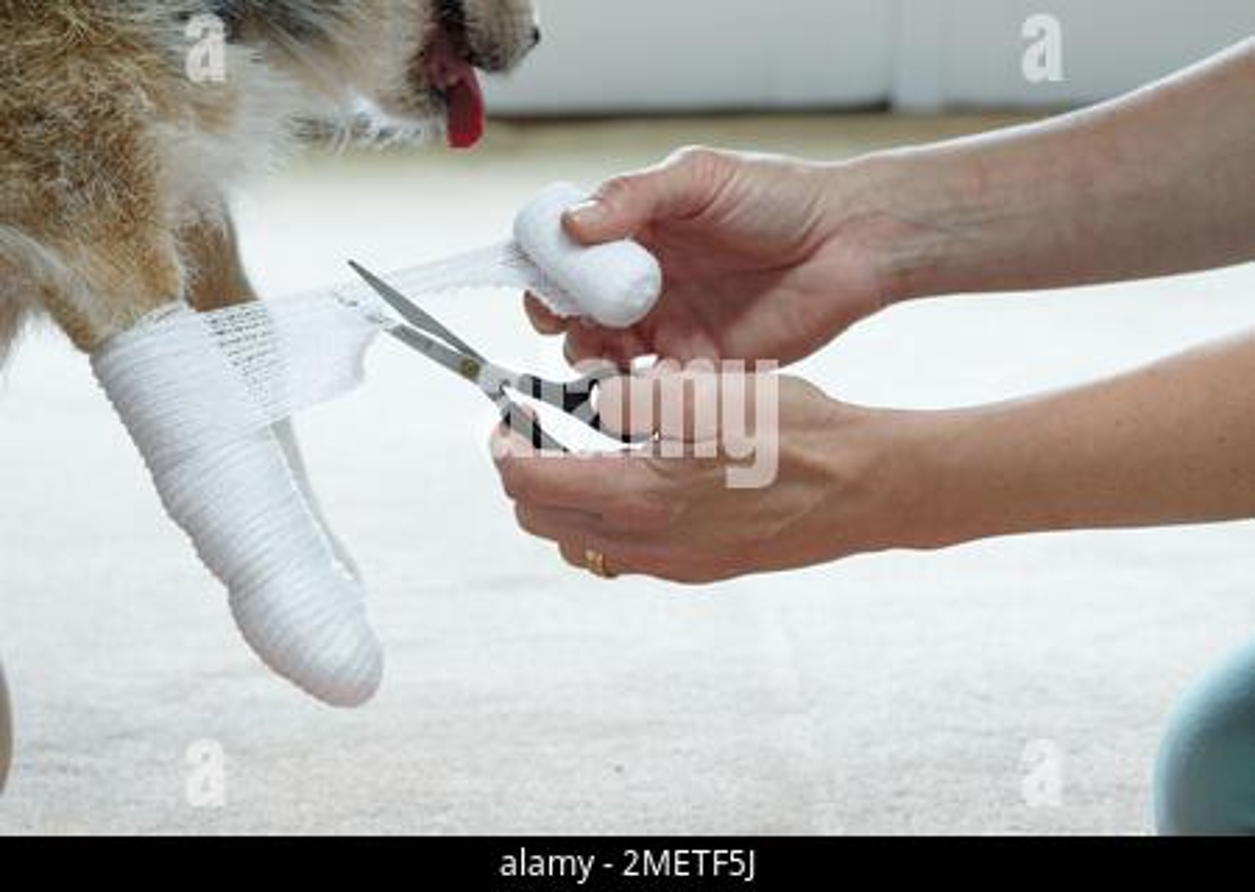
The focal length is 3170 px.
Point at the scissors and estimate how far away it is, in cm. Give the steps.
Pixel: (495, 374)
Endpoints: (350, 266), (642, 441)
Size in the image = sqrt((642 - 350)^2 + (441 - 266)^2) = 340 px
Real size ≈ 13.8 cm
Depth = focal length * real size / size in the image = 3170 * 13.8 / 340 = 128.7 cm
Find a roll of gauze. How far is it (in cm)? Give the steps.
Pixel: (587, 266)
Endpoints: (522, 210), (648, 313)
Size in the image = sqrt((648 - 522)^2 + (313 - 210)^2) = 163 px
Real size ≈ 6.6 cm
Depth = focal length * real size / size in the image = 3170 * 6.6 / 163 = 128.4 cm
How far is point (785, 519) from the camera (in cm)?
126.9
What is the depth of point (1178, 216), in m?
1.446
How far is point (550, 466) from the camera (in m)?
1.254
